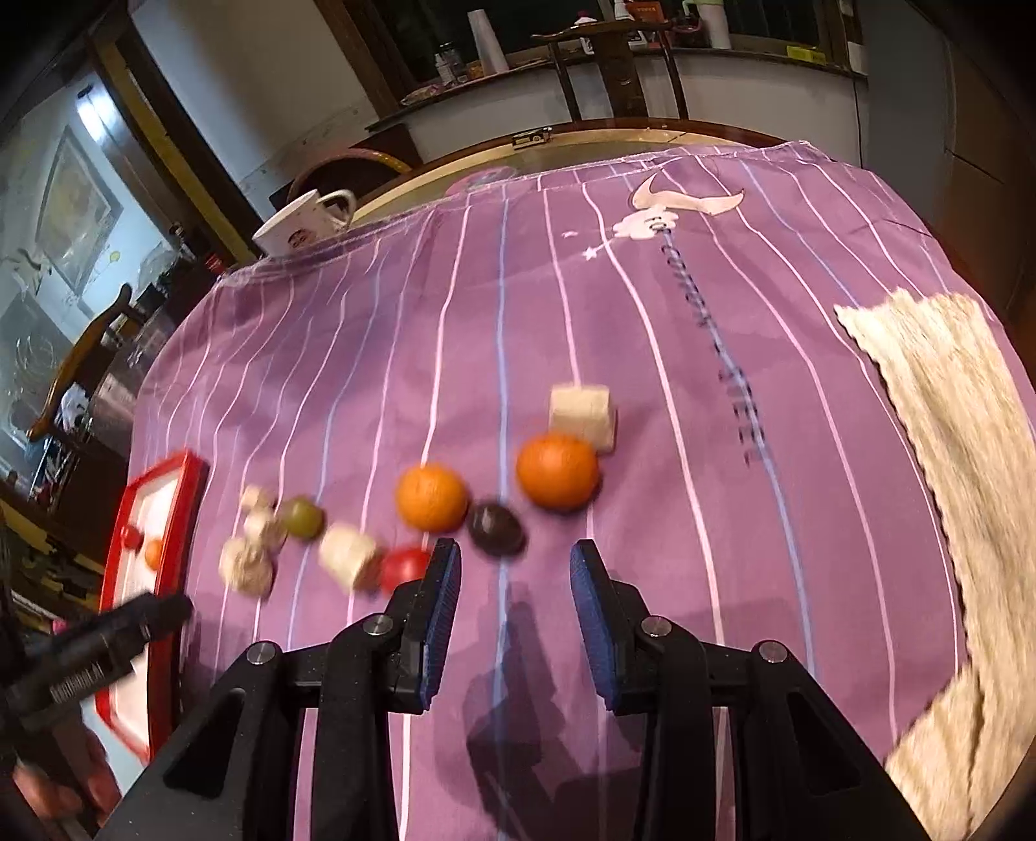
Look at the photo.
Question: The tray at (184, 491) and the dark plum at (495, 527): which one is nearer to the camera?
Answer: The dark plum

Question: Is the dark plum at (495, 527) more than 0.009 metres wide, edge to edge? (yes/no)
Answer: Yes

